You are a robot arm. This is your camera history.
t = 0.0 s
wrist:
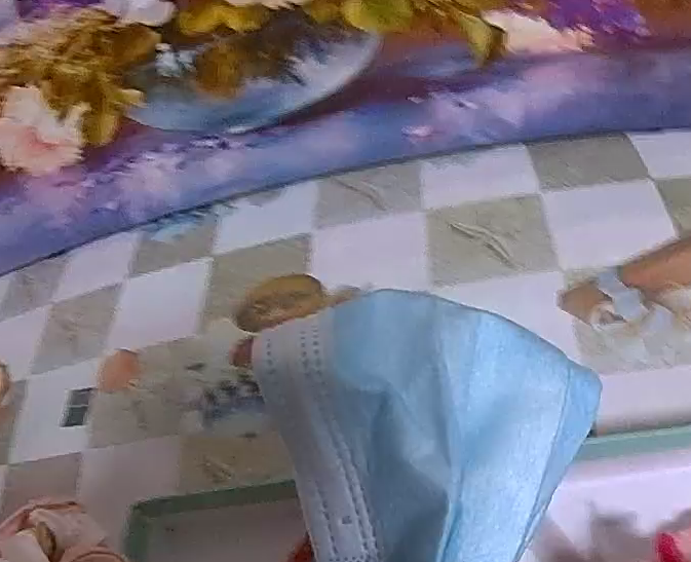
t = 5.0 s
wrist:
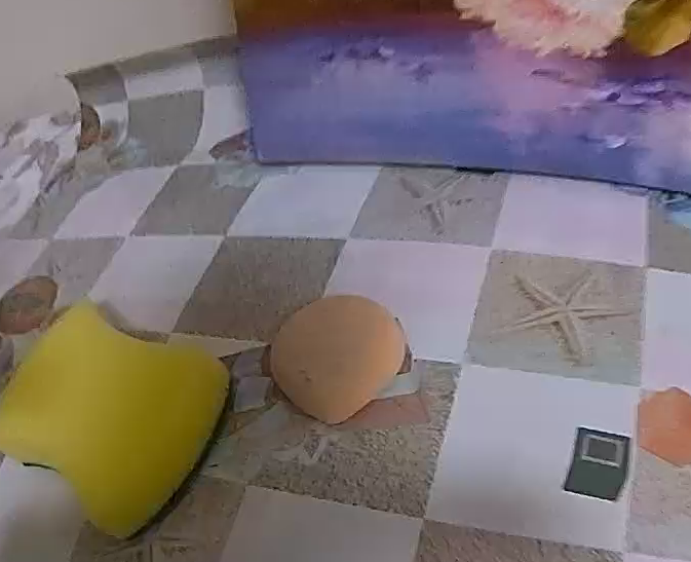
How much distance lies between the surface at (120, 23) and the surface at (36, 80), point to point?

11.7 centimeters

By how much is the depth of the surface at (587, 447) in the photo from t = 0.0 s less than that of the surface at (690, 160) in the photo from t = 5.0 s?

4.2 centimeters

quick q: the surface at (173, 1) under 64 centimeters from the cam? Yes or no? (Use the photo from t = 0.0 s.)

Yes

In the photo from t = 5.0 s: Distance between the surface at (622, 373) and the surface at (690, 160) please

11.8 centimeters

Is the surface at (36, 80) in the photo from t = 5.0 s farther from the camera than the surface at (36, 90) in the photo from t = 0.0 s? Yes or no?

Yes

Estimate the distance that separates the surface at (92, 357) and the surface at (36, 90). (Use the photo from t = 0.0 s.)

19.2 centimeters

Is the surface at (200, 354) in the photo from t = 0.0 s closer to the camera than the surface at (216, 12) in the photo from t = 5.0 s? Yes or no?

Yes

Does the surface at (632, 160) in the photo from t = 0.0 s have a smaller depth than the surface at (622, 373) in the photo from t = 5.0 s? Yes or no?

No

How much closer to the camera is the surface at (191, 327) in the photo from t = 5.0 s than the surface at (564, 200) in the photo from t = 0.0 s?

5.8 centimeters

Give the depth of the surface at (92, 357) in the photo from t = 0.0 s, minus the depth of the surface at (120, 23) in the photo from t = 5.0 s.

-7.6 centimeters

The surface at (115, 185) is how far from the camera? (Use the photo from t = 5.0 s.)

38.6 centimeters

